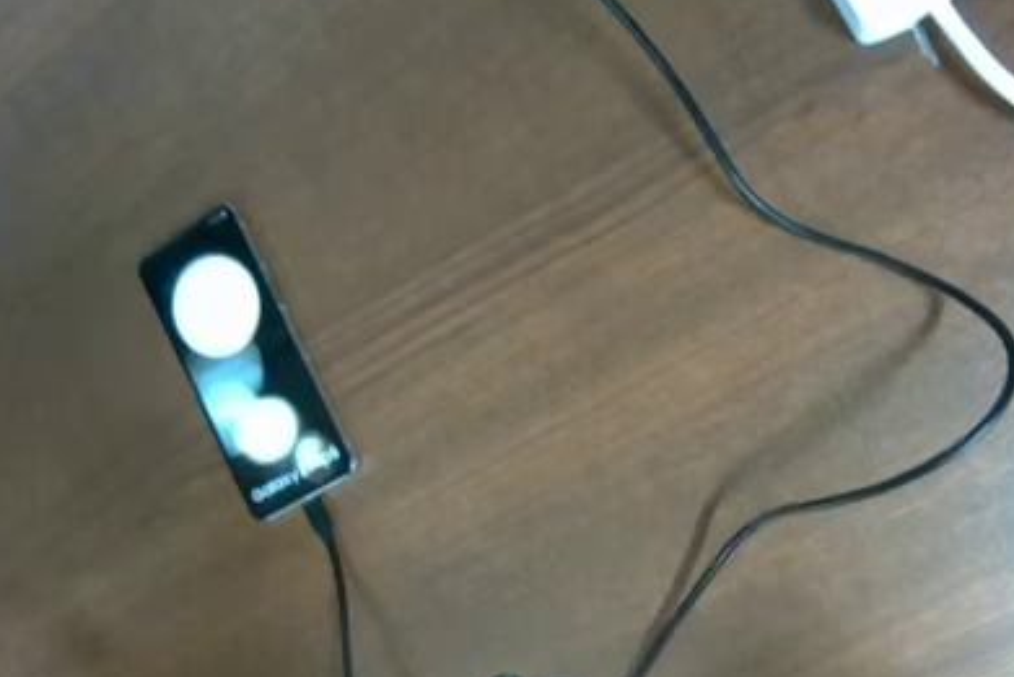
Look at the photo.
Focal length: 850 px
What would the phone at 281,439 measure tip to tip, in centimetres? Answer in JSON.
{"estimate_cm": 16.5}

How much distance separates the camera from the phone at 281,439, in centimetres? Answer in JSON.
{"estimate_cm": 46.0}

